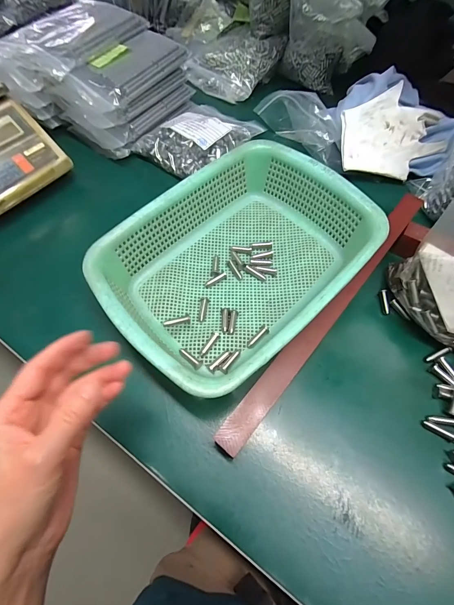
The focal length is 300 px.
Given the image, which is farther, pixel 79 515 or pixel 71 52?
pixel 79 515

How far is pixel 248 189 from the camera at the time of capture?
434 mm

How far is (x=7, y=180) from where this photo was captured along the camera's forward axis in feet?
1.358

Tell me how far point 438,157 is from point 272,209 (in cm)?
27.1

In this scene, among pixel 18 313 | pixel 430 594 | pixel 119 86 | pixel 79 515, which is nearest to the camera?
pixel 430 594

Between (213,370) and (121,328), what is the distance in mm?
108

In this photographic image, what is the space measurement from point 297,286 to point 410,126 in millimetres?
299

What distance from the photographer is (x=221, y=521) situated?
272 mm

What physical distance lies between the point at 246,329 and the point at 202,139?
31.3 cm

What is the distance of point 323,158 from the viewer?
0.485 m

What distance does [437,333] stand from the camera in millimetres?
326

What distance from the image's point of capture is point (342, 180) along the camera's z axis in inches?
14.12

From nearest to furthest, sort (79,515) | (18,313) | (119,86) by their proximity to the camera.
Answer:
(18,313), (119,86), (79,515)

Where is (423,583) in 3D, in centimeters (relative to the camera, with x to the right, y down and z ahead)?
(16.3, 23.4, 25.0)

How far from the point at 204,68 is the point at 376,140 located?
357 mm

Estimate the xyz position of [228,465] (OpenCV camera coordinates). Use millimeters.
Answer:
(1, 161, 297)

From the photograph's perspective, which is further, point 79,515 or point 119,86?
point 79,515

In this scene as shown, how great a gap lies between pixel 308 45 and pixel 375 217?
0.411 m

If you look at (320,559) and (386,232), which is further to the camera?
(386,232)

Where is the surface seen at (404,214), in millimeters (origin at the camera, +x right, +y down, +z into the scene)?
(231, -115, 392)

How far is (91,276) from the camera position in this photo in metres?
0.305

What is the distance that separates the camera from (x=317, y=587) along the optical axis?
9.89 inches

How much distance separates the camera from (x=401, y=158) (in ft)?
1.479
